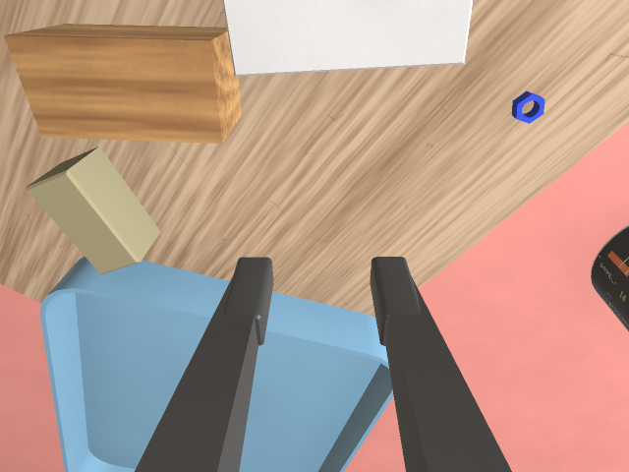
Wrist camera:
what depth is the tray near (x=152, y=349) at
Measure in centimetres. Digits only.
31.7
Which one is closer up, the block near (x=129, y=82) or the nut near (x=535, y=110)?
block
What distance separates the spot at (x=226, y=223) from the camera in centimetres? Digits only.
25.1
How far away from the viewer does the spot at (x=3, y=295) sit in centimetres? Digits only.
29.7
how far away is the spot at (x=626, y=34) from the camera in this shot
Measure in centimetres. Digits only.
18.2
